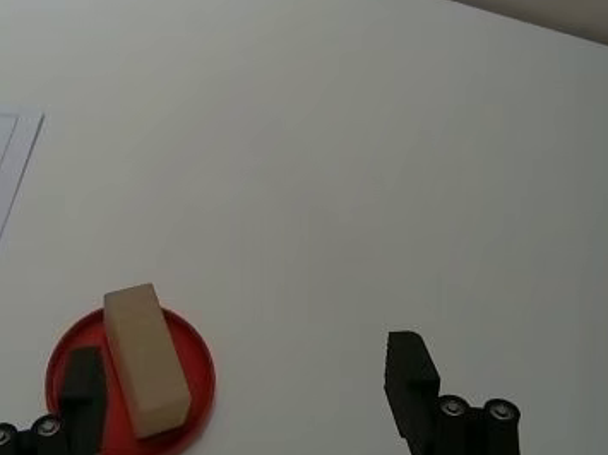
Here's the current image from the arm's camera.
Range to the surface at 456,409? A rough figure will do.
16 centimetres
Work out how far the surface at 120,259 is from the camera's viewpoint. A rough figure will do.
29 centimetres
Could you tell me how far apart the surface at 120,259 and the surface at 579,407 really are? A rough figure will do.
21 centimetres
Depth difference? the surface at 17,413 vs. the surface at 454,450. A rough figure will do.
10 centimetres
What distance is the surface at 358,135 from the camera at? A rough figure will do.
37 centimetres
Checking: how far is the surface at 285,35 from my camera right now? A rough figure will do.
40 centimetres
